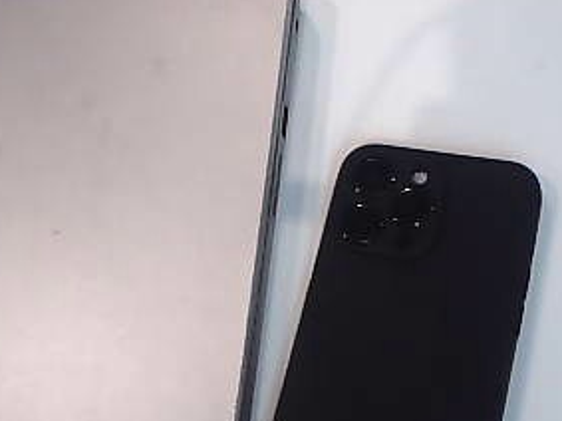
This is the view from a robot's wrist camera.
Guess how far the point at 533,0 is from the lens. 36.2 centimetres or so.
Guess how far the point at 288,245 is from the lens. 36.0 centimetres or so.
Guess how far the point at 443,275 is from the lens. 31.8 centimetres or so.
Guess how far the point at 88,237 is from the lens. 36.7 centimetres or so.
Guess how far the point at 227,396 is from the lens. 32.7 centimetres or so.
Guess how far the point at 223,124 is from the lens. 36.6 centimetres or so.
